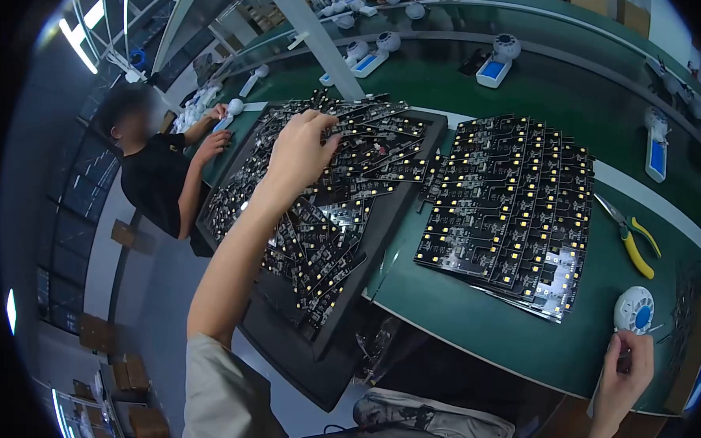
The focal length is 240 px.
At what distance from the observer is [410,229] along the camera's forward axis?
0.33 metres

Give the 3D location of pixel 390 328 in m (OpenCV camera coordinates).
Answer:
(0.088, 0.251, 0.513)

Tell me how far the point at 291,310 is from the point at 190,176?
627 mm

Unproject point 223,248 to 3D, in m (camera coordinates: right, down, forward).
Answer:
(-0.154, 0.035, 0.263)

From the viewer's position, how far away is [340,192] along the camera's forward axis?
1.254 feet

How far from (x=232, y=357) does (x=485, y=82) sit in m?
0.58

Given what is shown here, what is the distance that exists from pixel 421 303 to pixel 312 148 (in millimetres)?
235

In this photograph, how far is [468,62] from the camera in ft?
1.32

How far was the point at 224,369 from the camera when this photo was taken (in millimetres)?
193

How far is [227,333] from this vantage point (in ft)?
0.81

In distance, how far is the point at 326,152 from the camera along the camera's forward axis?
31.1 centimetres

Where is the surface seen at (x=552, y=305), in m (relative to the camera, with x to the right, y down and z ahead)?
(0.217, 0.094, 0.183)

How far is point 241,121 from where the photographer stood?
78.2 centimetres

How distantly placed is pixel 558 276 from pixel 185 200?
3.040 ft

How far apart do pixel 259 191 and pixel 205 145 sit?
0.61 metres

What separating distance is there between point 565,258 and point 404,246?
0.704 ft

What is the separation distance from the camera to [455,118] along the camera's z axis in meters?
0.36

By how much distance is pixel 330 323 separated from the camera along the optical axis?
310 millimetres
